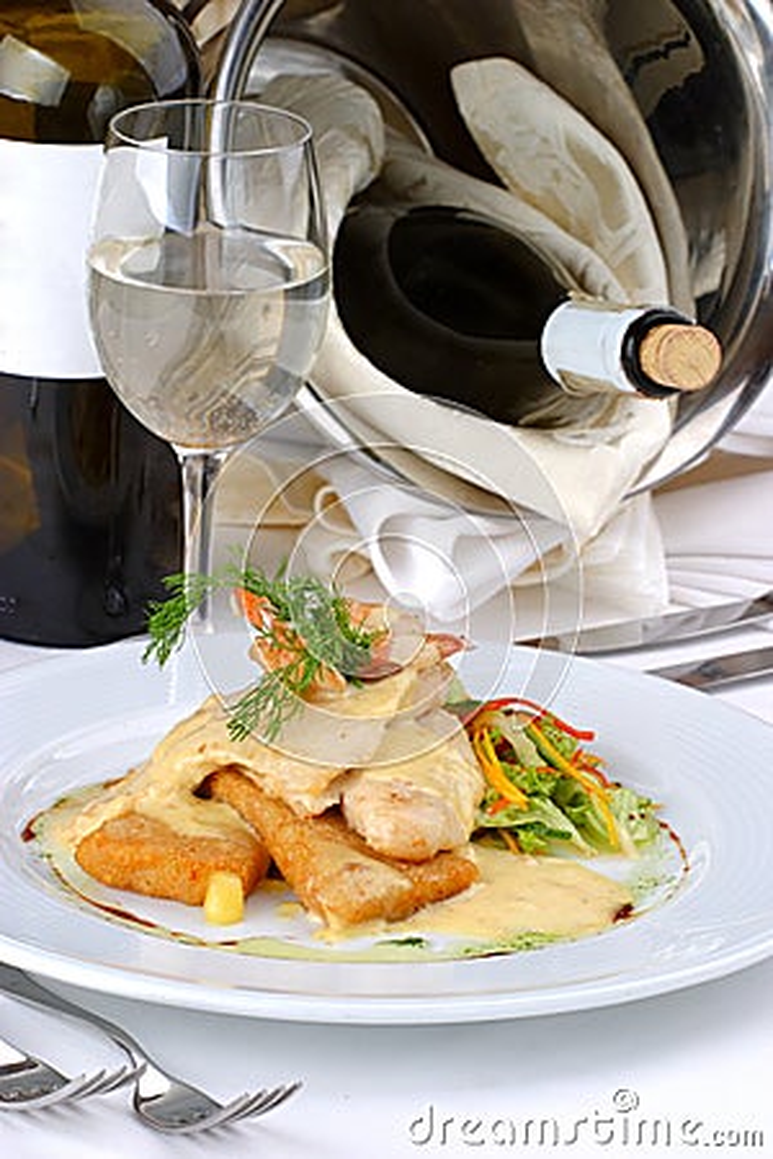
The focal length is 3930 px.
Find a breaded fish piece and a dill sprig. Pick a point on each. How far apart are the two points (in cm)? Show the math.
Breaded fish piece: at (341, 861), depth ≈ 122.1 cm
Dill sprig: at (282, 627), depth ≈ 129.1 cm
Gap in the image plane ≈ 7.5 cm
Depth gap = 129.1 - 122.1 = 7.0 cm
Straight-line distance = √(gap in the image plane² + depth gap²) = √(7.5² + 7.0²) = 10.3 cm
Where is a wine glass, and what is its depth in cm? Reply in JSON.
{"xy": [207, 279], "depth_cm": 136.5}
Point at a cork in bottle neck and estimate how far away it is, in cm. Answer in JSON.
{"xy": [678, 356], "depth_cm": 141.9}
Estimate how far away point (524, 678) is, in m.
1.37
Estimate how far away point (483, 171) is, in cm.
174.5
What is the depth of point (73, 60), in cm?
148.1
